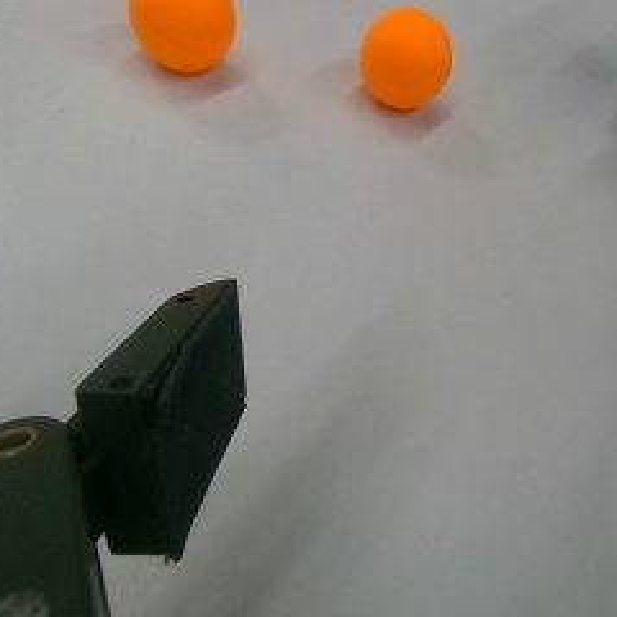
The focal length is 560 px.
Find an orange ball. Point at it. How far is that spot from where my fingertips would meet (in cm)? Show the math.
Where the fingertips would meet: pixel (433, 340), depth: about 11.2 cm
Orange ball: pixel (407, 42), depth: about 22.6 cm
Ahead = object depth - fingertip depth = 22.6 - 11.2 = 11.4 cm
Right of the fingertips: about 0.0 cm
Down from the fingertips: about -11.5 cm
Straight-line distance = sqrt(ahead^2 + right^2 + down^2) = sqrt(11.4^2 + 0.0^2 + (-11.5)^2) = 16.2 cm
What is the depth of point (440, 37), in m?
0.230
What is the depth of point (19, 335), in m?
0.149
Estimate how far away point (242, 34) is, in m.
0.256
